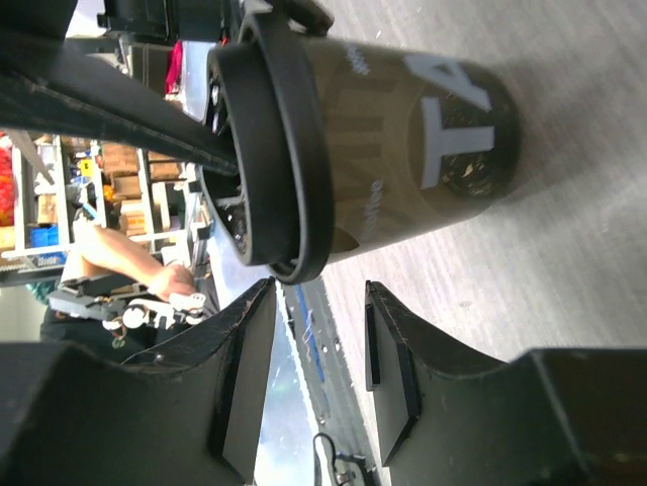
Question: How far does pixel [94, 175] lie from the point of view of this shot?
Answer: around 3.442 metres

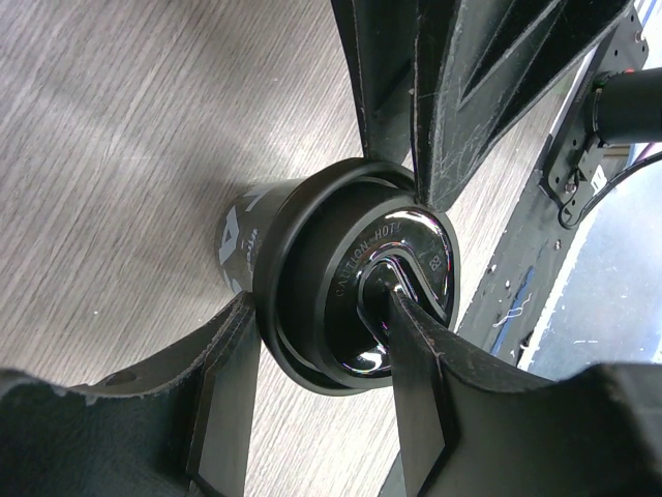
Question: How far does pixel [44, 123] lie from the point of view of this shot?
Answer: around 0.163 metres

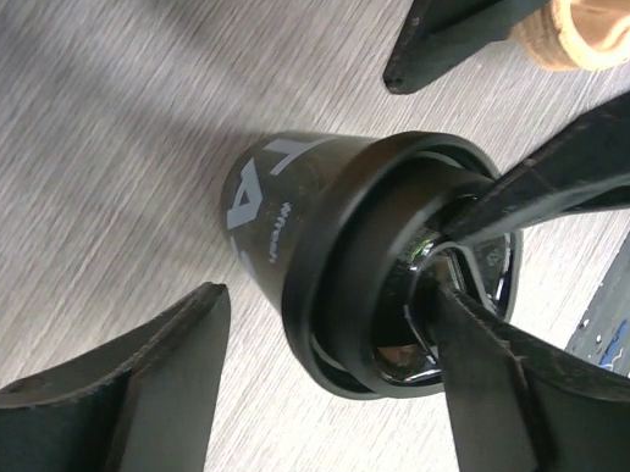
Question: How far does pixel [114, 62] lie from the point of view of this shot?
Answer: around 0.183 metres

